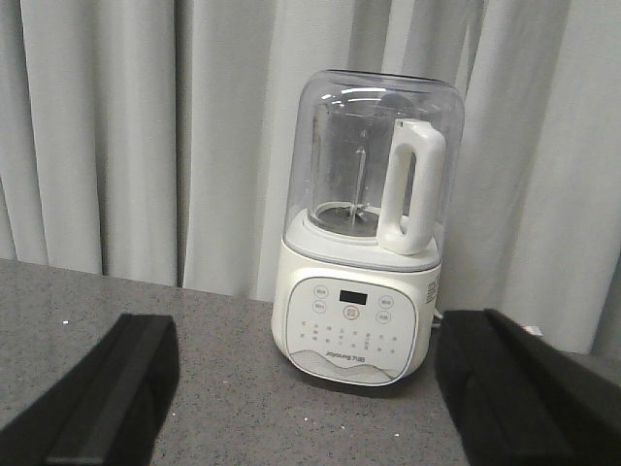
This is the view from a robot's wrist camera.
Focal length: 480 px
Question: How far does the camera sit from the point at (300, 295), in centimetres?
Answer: Around 54.7 cm.

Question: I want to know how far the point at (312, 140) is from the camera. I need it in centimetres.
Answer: Depth: 58.1 cm.

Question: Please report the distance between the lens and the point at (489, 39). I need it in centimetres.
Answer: Maybe 61.0 cm.

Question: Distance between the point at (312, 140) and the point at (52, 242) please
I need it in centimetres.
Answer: I'd say 50.1 cm.

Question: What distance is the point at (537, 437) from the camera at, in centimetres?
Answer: 7.0 cm or so.

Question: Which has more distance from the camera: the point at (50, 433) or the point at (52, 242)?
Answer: The point at (52, 242).

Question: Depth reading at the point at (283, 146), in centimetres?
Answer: Somewhere near 69.1 cm.

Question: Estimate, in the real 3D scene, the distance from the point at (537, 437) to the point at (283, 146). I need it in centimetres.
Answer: Somewhere around 63.9 cm.

